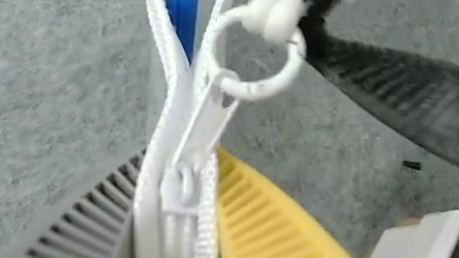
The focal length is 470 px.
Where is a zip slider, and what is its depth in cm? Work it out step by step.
Position in the image: (212, 115)
Opposite edges: (173, 213), (227, 70)
Size in pixels = sqrt((227 - 173)^2 + (213 - 70)^2) = 153 px
Actual size ≈ 3.9 cm
Distance = focal length * actual size / size in pixels = 470 * 3.9 / 153 = 12.0 cm
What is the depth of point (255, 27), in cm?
13.7
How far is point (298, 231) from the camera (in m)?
0.092
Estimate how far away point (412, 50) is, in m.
0.411
